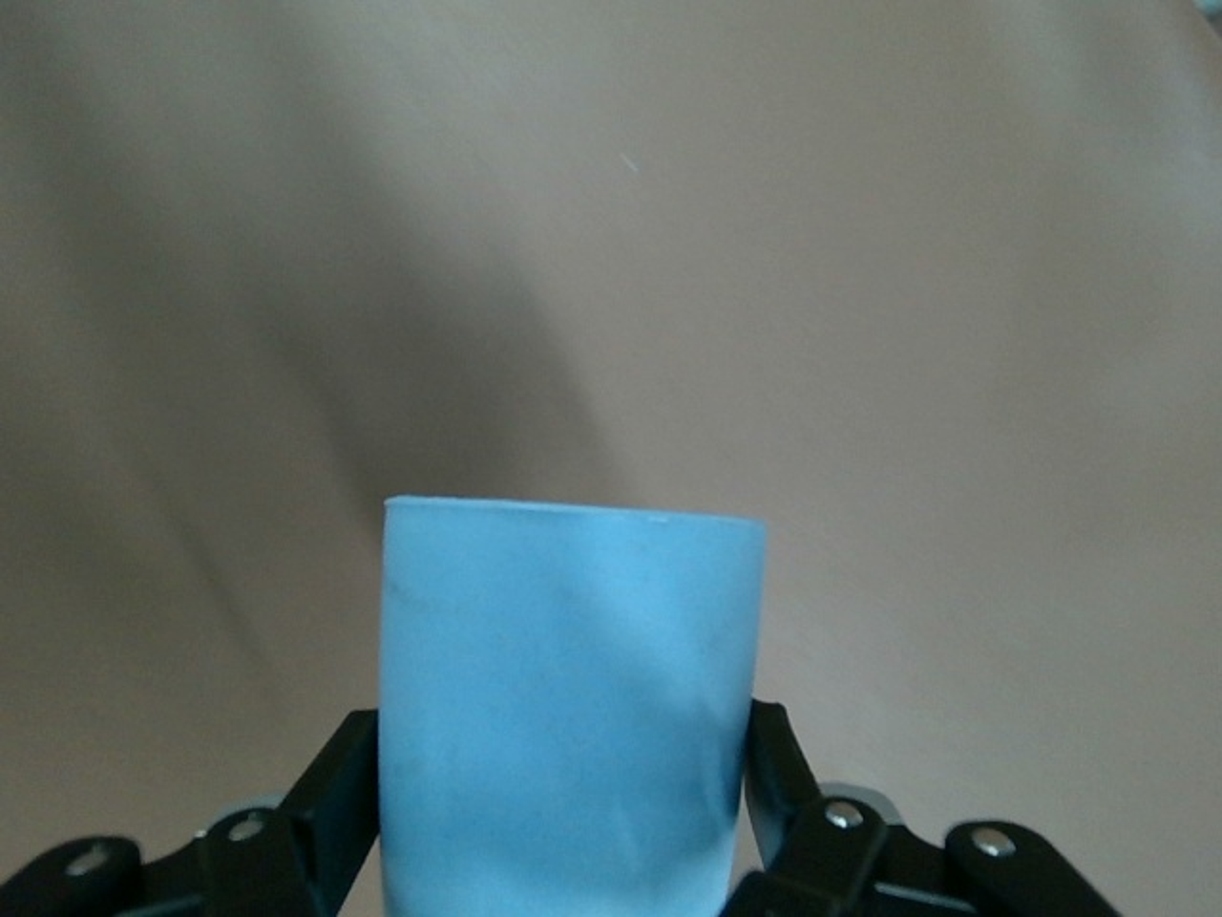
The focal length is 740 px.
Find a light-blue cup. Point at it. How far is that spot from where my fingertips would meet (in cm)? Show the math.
Where the fingertips would meet: at (567, 730), depth ~ 16.4 cm
Light-blue cup: at (569, 644), depth ~ 11.8 cm
Ahead = object depth - fingertip depth = 11.8 - 16.4 = -4.6 cm
Right of the fingertips ~ 0.3 cm
Down from the fingertips ~ -3.0 cm
Straight-line distance = sqrt(ahead**2 + right**2 + down**2) = sqrt((-4.6)**2 + 0.3**2 + (-3.0)**2) = 5.5 cm
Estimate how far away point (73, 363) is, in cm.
32.7
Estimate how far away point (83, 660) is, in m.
0.324
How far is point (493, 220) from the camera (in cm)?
32.8
